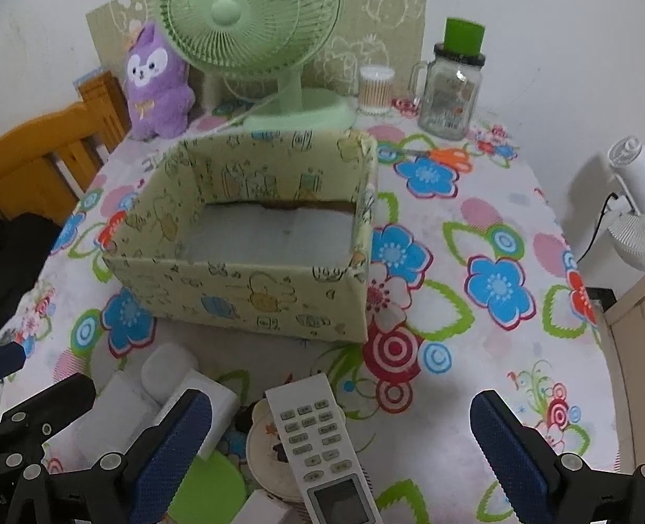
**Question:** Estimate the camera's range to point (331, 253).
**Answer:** It's roughly 30.5 cm from the lens.

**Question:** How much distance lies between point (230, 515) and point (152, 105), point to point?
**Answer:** Approximately 55.5 cm.

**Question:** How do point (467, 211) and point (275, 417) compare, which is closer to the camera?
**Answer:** The nearer one is point (275, 417).

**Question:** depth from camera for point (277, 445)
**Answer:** Somewhere near 19.8 cm.

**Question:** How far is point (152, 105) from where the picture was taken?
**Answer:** The camera is 43.1 cm from point (152, 105).

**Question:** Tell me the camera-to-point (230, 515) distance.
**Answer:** Around 17.1 cm.

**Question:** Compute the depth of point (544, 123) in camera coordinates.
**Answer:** Around 50.4 cm.

